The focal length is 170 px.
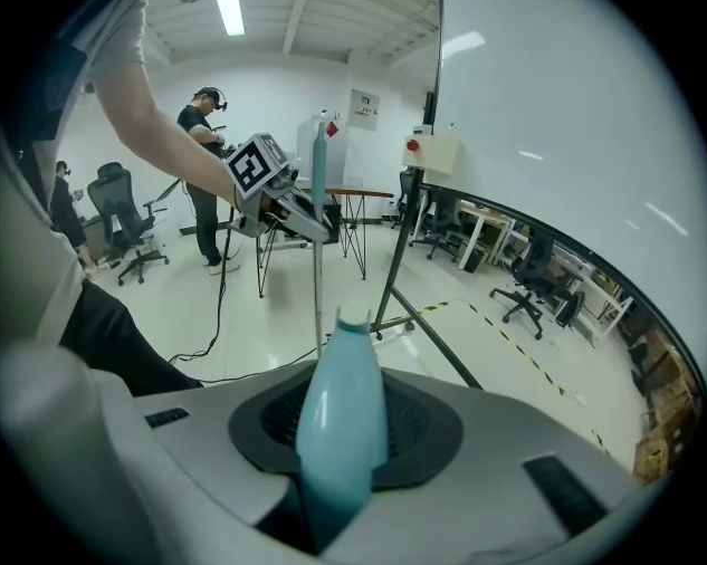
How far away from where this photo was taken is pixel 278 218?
0.808 feet

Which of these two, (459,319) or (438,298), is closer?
(459,319)

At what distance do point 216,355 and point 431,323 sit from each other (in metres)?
1.365

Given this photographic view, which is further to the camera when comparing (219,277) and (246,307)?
(219,277)

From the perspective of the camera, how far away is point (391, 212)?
126.85 inches

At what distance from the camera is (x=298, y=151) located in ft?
6.139

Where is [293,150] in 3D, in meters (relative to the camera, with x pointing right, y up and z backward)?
(-0.840, 1.873, -1.928)

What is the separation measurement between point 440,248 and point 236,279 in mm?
2672

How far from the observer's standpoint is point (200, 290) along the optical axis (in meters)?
1.077

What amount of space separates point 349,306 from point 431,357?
629 mm

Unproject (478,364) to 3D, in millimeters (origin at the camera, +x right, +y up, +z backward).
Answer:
(775, -506, -846)

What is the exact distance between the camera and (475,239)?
164.2 cm

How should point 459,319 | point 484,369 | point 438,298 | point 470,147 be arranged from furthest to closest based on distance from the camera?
point 438,298 → point 459,319 → point 484,369 → point 470,147

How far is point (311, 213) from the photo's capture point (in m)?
0.267

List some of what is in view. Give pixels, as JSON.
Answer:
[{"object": "dustpan handle", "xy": [337, 432]}]

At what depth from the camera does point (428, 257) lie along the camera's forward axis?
202.4 cm

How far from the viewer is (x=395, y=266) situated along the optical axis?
699 millimetres

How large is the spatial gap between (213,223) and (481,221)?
2616mm
